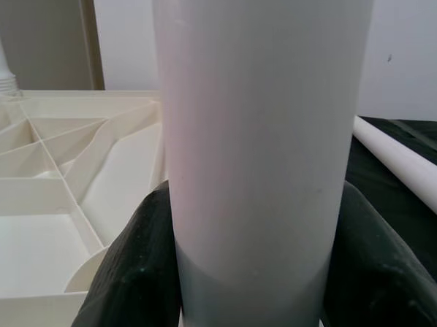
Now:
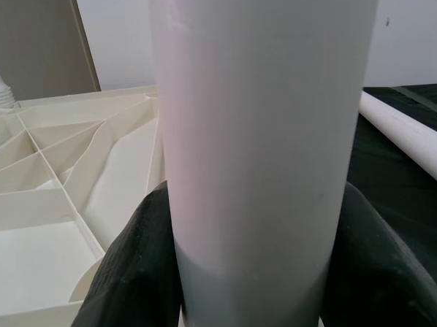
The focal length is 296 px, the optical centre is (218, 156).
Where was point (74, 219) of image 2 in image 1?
[70, 211]
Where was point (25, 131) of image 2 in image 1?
[27, 120]
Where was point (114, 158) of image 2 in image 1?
[114, 156]
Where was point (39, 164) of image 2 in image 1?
[38, 153]
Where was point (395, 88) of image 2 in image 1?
[392, 121]
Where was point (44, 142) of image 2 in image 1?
[46, 133]
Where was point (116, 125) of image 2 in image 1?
[119, 125]
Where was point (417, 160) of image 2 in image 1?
[414, 190]
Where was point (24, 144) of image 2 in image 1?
[24, 133]
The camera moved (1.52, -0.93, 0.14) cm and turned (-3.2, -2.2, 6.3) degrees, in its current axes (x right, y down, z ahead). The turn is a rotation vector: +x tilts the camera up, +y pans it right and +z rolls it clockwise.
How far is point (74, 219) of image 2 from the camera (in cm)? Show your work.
In image 1: (70, 211)
Lens distortion: small
Without the rotation = (70, 211) rotated by (3.2, 2.2, -6.3) degrees = (91, 208)
Disparity in x = 91 − 74 = 17 px
Pixels from centre = 91 − 218 = -127 px
Depth = (focal length × move right − pixels from centre × move ahead) / disparity = (296 × 1.52 − (-127) × 0.14) / 17 = (449.92 − (-17.78)) / 17 = 467.7 / 17 = 27.5 cm
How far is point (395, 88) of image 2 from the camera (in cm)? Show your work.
In image 1: (392, 121)
Lens distortion: small
Without the rotation = (392, 121) rotated by (3.2, 2.2, -6.3) degrees = (403, 83)
Disparity in x = 403 − 395 = 8 px, too small to triangulate
Depth by eye ≈ 49.6 cm
